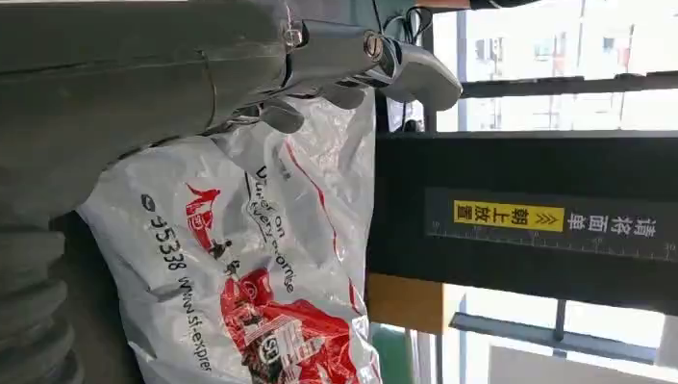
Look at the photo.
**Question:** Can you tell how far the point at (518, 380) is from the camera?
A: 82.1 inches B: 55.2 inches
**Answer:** A: 82.1 inches

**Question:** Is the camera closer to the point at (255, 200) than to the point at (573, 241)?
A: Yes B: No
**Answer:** A: Yes

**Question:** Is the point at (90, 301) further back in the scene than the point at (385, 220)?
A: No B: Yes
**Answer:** A: No

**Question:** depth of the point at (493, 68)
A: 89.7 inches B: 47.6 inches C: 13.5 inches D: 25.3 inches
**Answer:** A: 89.7 inches

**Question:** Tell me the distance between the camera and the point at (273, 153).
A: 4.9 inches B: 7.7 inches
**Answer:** B: 7.7 inches

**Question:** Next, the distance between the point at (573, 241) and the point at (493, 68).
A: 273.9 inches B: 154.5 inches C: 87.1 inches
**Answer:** C: 87.1 inches

